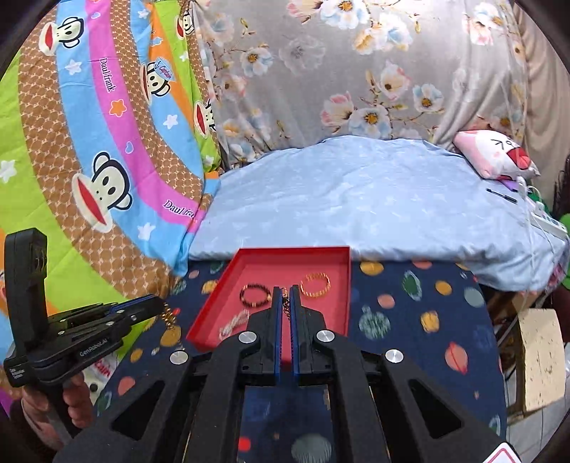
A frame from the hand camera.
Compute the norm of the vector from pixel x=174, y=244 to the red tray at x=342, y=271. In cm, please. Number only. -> 41.7
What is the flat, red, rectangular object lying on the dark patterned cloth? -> A tray
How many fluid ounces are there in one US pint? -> There are 16 US fluid ounces in one US pint.
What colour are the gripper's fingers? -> Black
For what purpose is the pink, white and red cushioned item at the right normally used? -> Resting one's head
